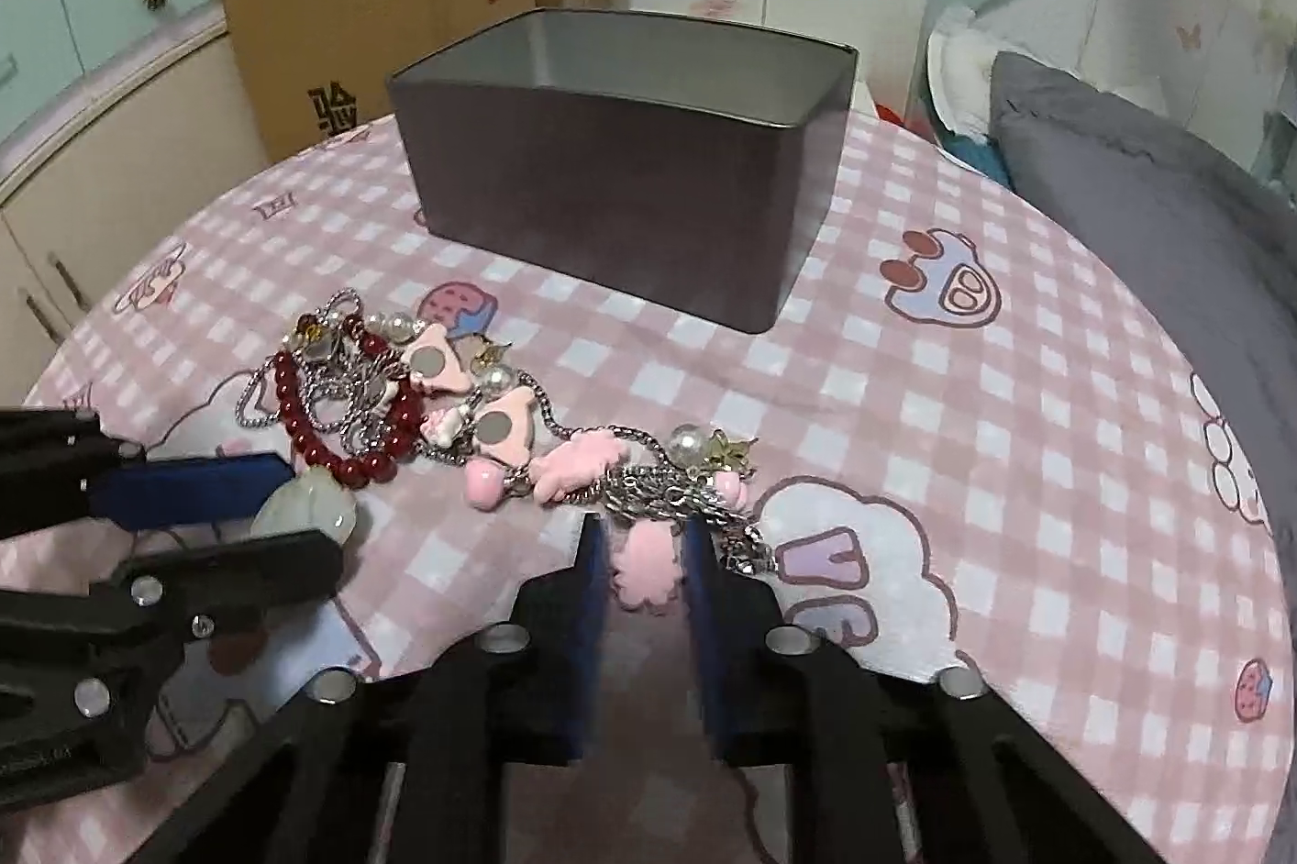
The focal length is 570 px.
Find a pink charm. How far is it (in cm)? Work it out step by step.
Pixel: (579, 459)
Endpoints: (534, 487), (618, 438)
Apparent span = √((618 − 534)² + (487 − 438)²) = 97 px
Physical span ≈ 2.4 cm
Depth = focal length × physical span ÷ apparent span = 570 × 2.4 ÷ 97 = 14.1 cm
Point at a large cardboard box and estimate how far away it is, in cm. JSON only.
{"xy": [319, 29], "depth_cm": 60.5}
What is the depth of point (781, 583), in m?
0.119
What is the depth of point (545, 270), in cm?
18.9
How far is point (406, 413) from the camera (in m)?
0.143
